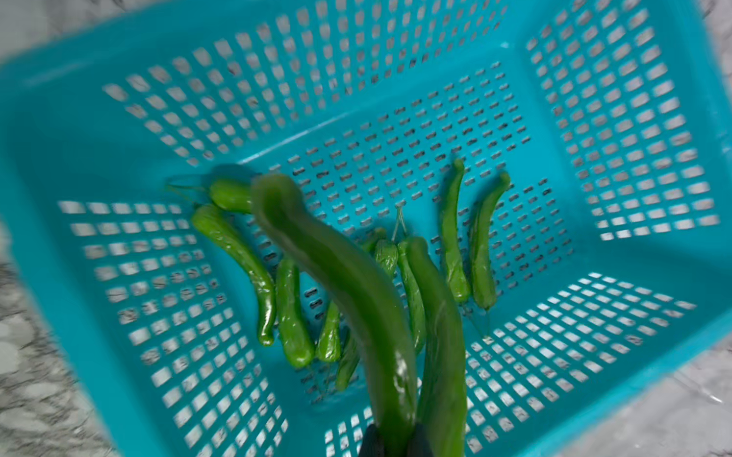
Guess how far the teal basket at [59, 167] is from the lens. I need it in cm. approximately 15.7 centimeters
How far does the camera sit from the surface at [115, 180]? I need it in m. approximately 0.184 meters
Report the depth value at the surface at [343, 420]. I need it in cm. approximately 22.7 centimeters
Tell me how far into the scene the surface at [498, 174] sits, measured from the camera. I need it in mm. approximately 269 millimeters
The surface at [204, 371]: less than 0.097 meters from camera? no
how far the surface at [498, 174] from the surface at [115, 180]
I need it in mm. approximately 257 millimeters
